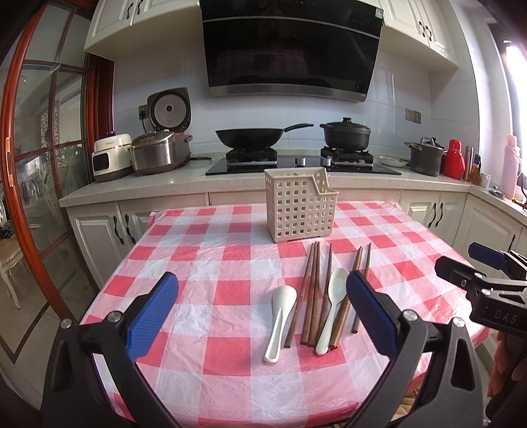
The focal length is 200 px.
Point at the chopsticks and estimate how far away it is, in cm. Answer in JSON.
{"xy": [312, 290], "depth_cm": 30.0}
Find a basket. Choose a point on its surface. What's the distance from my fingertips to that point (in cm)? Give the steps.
Where the fingertips would meet: at (262, 269), depth ~ 13.1 cm
Basket: at (301, 206), depth ~ 41.6 cm
Ahead = object depth - fingertip depth = 41.6 - 13.1 = 28.5 cm
Right of the fingertips ~ 8.1 cm
Down from the fingertips ~ -5.6 cm
Total distance = sqrt(ahead**2 + right**2 + down**2) = sqrt(28.5**2 + 8.1**2 + (-5.6)**2) = 30.2 cm
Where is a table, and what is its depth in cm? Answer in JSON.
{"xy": [204, 270], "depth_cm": 36.1}
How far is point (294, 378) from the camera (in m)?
0.173
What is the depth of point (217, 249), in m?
0.428
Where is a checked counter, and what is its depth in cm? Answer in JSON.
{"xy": [231, 263], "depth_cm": 38.1}
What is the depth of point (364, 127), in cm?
77.4
